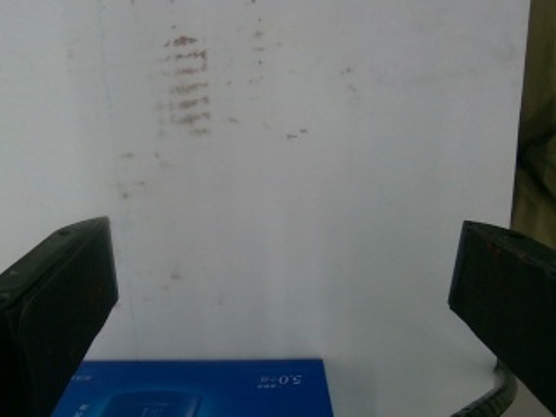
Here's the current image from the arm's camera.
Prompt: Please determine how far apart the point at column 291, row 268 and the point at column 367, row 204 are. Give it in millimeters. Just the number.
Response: 76

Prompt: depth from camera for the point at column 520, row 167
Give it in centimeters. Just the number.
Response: 36.2

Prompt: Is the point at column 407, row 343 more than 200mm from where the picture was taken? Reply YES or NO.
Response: YES

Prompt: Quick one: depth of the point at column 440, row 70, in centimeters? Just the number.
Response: 27.5

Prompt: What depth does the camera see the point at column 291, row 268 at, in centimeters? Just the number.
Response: 29.5

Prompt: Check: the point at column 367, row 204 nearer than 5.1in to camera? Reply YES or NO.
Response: NO

